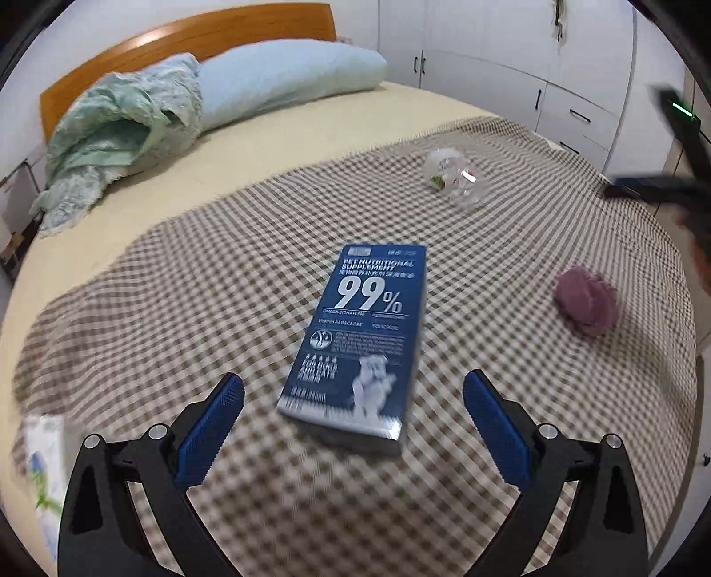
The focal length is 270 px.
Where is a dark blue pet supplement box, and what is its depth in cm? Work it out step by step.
Position in the image: (355, 337)
Opposite edges: (305, 333), (417, 352)
Apparent size = sqrt((417 - 305)^2 + (352 - 333)^2) = 114 px
Actual size ≈ 5.9 cm
Distance = focal length * actual size / apparent size = 270 * 5.9 / 114 = 14.0 cm
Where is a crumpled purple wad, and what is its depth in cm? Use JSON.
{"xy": [585, 304], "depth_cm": 20.5}
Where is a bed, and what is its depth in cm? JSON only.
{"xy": [266, 146], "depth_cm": 50.2}
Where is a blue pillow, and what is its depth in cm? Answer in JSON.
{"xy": [289, 74], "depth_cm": 66.3}
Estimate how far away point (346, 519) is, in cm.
12.3
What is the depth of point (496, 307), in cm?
23.1
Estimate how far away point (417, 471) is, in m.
0.144
